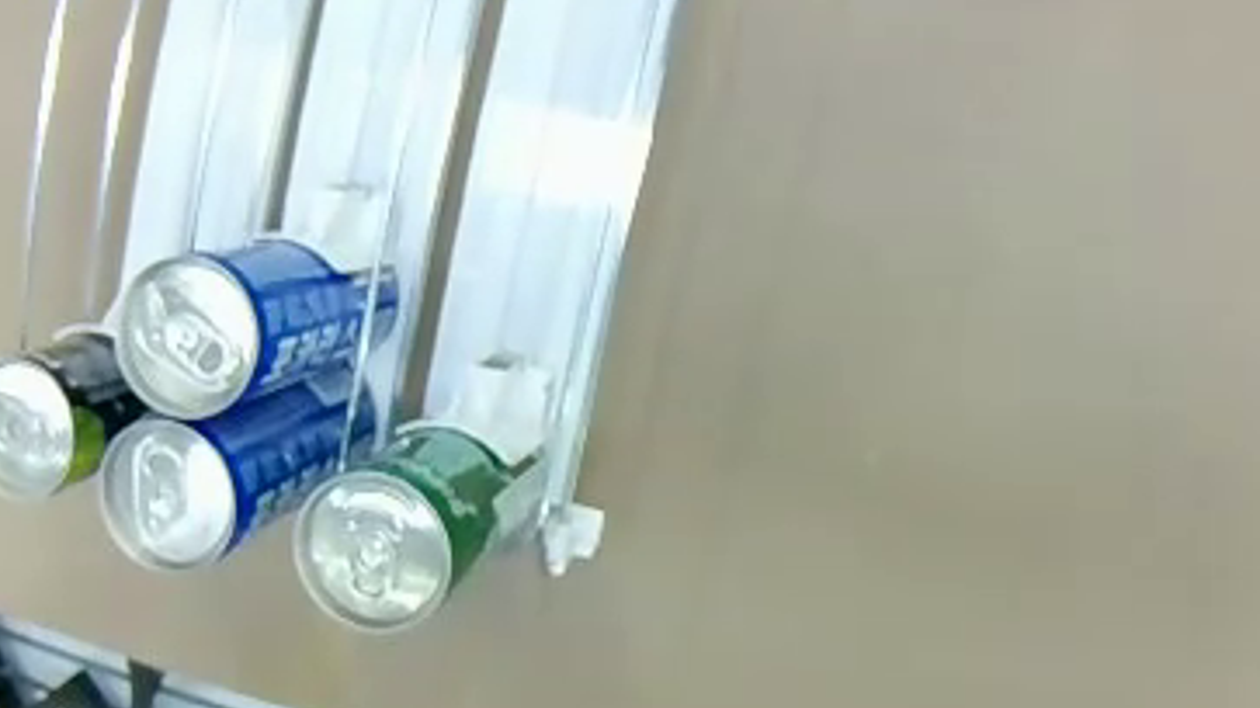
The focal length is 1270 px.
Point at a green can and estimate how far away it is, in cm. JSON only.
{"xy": [397, 525], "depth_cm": 37.7}
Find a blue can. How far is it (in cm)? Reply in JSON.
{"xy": [189, 491], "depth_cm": 38.4}
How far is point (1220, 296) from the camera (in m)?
0.465
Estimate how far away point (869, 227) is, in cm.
47.6
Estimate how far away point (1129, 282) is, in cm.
46.8
